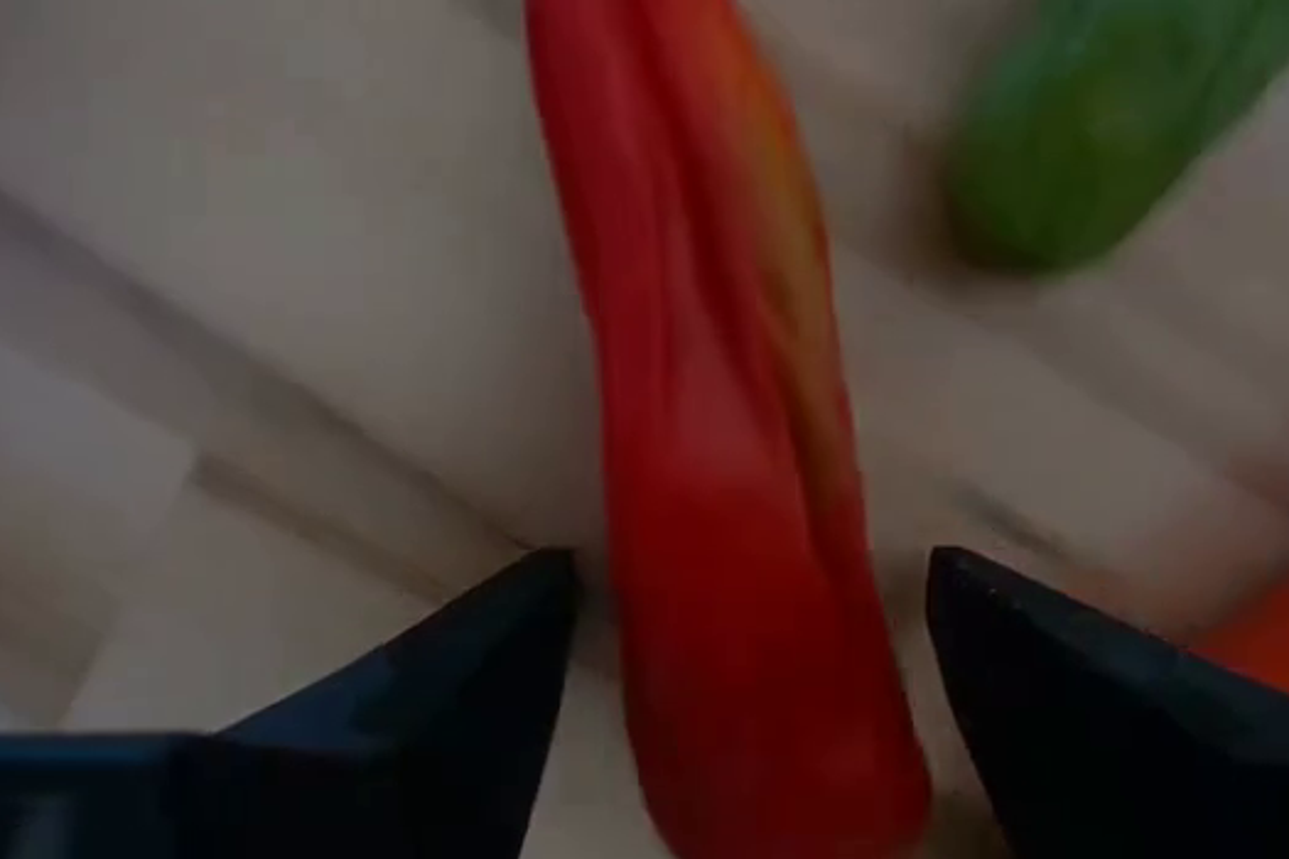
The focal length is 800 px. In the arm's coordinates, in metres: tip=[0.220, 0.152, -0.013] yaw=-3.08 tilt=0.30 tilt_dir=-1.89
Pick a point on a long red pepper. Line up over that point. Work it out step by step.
Long red pepper: at (727, 492)
Where the gripper would land: (756, 587)
Error right in the image ≈ -0.008 m
Error up in the image ≈ 0.017 m
Image right, in the arm's axes = (cos(yaw), sin(yaw)) = (cos(-3.08), sin(-3.08)) = (-0.998, -0.062)
Image up, in the arm's axes = (-sin(yaw), cos(yaw)) = (0.062, -0.998)
Move = error right × image right + error up × image up = -0.008 × (-0.998, -0.062) + 0.017 × (0.062, -0.998) = (0.009, -0.016) m
Target = tip + move = (0.220, 0.152) + (0.009, -0.016) = (0.229, 0.136) m
Distance to move = √(0.009² + (-0.016)²) = 0.018 m
Lined up before the move (within 0.02 m)? 0.018 < 0.02, so yes
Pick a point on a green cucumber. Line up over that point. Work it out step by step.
Green cucumber: at (1110, 111)
Where the gripper would land: (756, 587)
Error right in the image ≈ 0.036 m
Error up in the image ≈ 0.057 m
Image right, in the arm's axes = (cos(yaw), sin(yaw)) = (cos(-3.08), sin(-3.08)) = (-0.998, -0.062)
Image up, in the arm's axes = (-sin(yaw), cos(yaw)) = (0.062, -0.998)
Move = error right × image right + error up × image up = 0.036 × (-0.998, -0.062) + 0.057 × (0.062, -0.998) = (-0.032, -0.059) m
Target = tip + move = (0.220, 0.152) + (-0.032, -0.059) = (0.188, 0.093) m
Distance to move = √((-0.032)² + (-0.059)²) = 0.067 m
Lined up before the move (within 0.02 m)? 0.067 ≥ 0.02, so no
